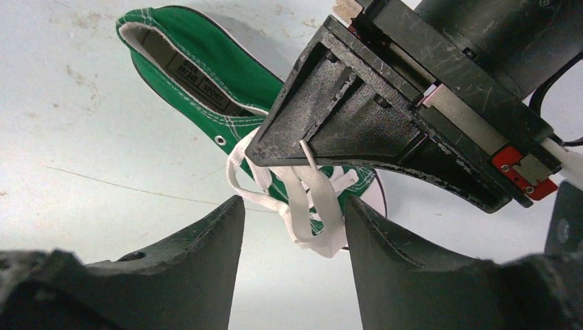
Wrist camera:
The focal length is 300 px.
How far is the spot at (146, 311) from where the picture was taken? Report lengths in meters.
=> about 0.06 meters
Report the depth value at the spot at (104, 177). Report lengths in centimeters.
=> about 24 centimeters
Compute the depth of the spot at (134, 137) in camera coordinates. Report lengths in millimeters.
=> about 233 millimeters
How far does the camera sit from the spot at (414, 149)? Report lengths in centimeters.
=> about 13 centimeters
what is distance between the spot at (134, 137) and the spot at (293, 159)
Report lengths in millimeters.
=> about 148 millimeters
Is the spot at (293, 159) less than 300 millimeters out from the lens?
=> yes
